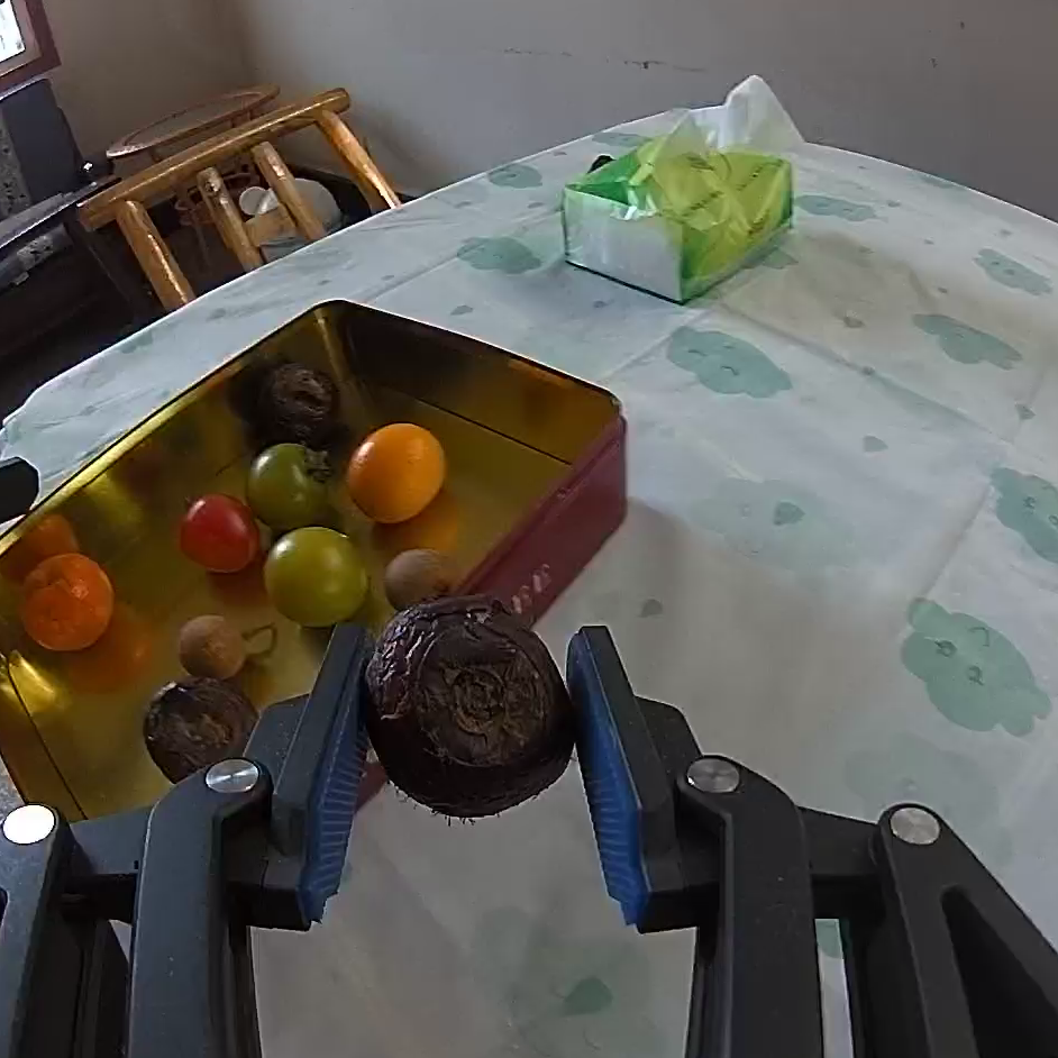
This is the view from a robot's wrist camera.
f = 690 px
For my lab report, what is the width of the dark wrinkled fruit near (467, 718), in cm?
3.1

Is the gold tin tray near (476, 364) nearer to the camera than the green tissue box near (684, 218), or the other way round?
gold tin tray

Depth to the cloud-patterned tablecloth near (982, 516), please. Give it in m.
0.228

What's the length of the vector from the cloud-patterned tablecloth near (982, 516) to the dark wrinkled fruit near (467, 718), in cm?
24.8

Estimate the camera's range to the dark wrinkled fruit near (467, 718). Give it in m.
0.098

